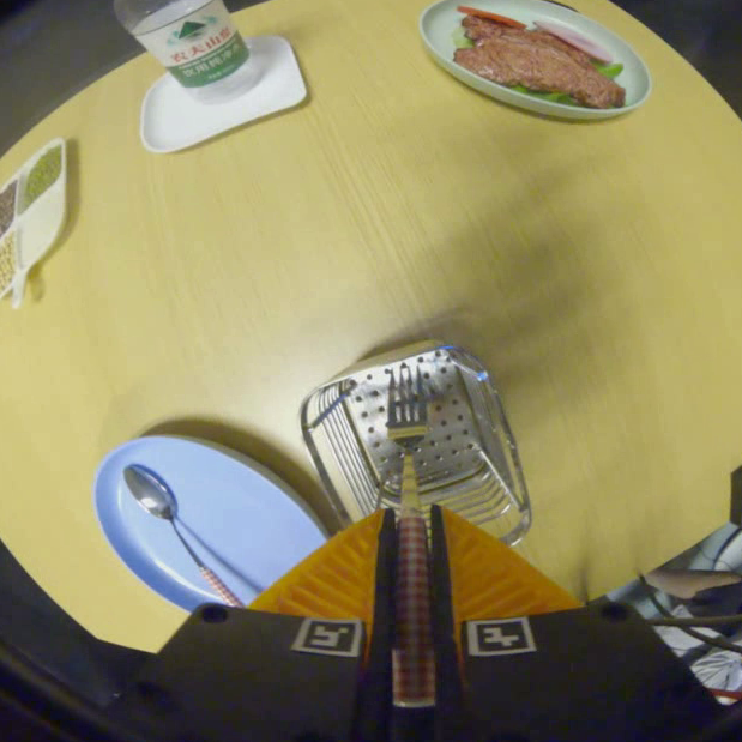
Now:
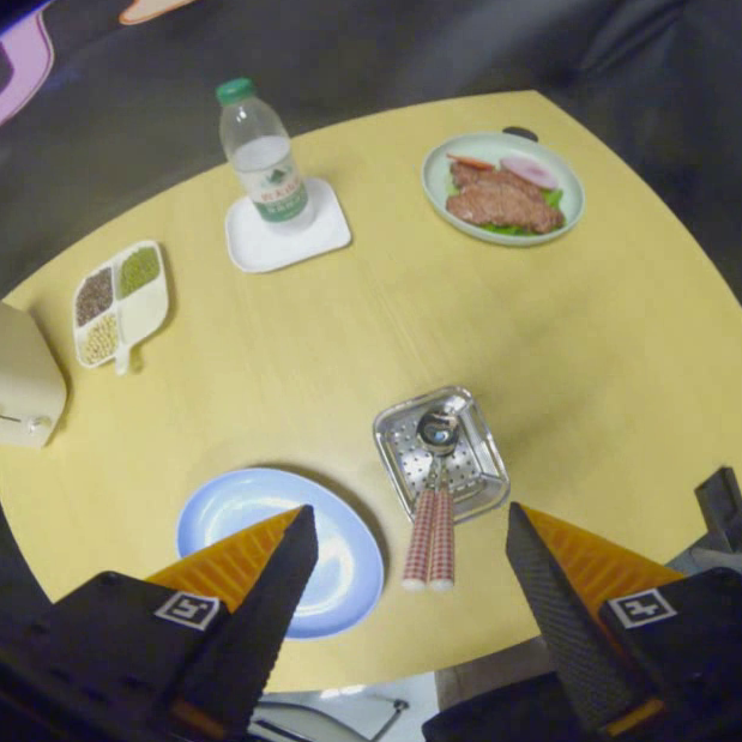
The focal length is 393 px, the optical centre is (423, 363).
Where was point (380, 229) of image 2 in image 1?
[354, 83]
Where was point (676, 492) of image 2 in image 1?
[713, 472]
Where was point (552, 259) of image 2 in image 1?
[605, 143]
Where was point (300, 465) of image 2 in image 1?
[223, 424]
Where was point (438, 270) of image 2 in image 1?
[435, 137]
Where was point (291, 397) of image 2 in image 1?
[210, 325]
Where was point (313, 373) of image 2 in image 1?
[239, 288]
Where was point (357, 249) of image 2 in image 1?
[315, 109]
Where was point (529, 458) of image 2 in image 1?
[547, 424]
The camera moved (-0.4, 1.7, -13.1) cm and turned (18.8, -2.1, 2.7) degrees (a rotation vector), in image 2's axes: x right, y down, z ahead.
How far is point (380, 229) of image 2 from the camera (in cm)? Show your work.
In image 1: (354, 83)
Lens distortion: too large to triangulate
Depth by eye: about 42.7 cm
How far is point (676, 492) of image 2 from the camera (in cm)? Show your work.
In image 1: (713, 472)
Lens distortion: too large to triangulate
Depth by eye: about 33.4 cm
